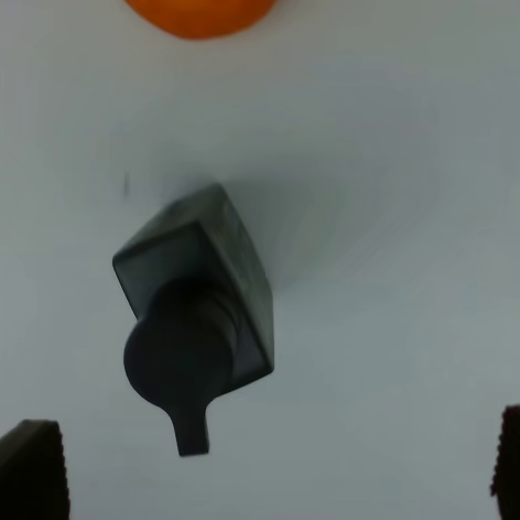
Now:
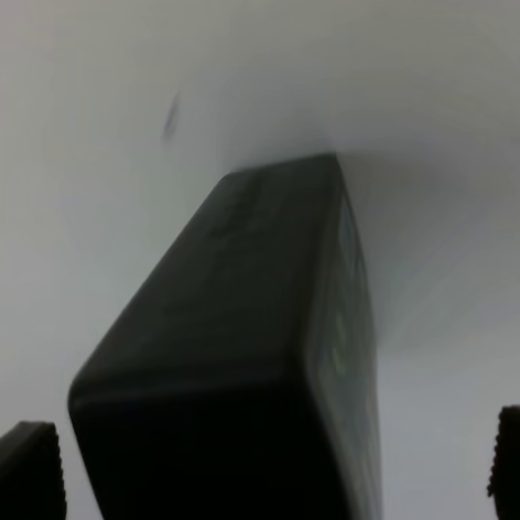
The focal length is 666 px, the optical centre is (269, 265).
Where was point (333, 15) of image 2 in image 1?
[203, 113]
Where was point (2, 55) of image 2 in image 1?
[24, 170]
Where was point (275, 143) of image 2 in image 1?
[188, 186]
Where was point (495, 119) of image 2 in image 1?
[299, 149]
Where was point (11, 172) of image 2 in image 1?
[36, 238]
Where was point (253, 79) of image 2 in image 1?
[169, 154]
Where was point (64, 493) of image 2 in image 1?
on the gripper
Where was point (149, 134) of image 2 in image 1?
[116, 197]
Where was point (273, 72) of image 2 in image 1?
[178, 148]
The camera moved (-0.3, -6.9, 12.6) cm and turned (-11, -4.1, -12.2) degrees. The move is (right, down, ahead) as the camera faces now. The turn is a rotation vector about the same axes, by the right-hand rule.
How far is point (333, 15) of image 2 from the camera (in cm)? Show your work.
Same point in image 1: (203, 113)
Lens distortion: small
With the camera's turn undone = (203, 113) rotated by (11, 4.1, 12.2) degrees = (298, -34)
Shift in y = -34 − 15 = -49 px
Pixels from centre = -34 − 265 = -299 px
Depth = (focal length × move down − pixels from centre × move ahead) / shift = (666 × (-6.9) − (-299) × 12.6) / (-49) = (-4595.4 − (-3767.4)) / (-49) = -828 / (-49) = 16.9 cm
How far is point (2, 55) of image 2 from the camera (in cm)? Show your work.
Same point in image 1: (24, 170)
Lens distortion: small
With the camera's turn undone = (24, 170) rotated by (11, 4.1, 12.2) degrees = (105, -9)
Shift in x = 105 − 2 = 103 px
Pixels from centre = 105 − 269 = -164 px
Depth = (focal length × move right − pixels from centre × move ahead) / shift = (666 × (-0.3) − (-164) × 12.6) / 103 = (-199.8 − (-2066.4)) / 103 = 1866.6 / 103 = 18.1 cm
